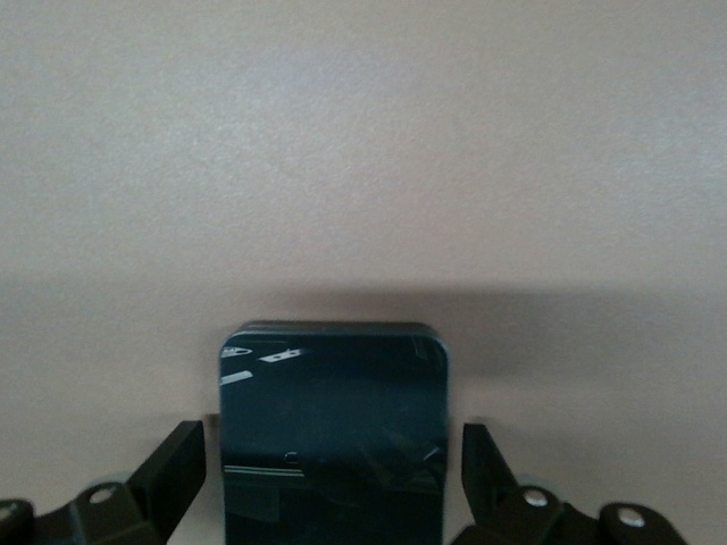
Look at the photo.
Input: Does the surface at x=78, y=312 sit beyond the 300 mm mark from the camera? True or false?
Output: False
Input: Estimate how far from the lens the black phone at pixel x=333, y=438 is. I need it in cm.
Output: 14.0 cm
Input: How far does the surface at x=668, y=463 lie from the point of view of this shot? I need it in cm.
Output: 15.3 cm
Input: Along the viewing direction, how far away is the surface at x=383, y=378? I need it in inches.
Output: 5.4 in
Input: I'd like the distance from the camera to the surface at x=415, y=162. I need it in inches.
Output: 5.7 in
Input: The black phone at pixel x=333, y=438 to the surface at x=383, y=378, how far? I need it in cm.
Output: 2.5 cm
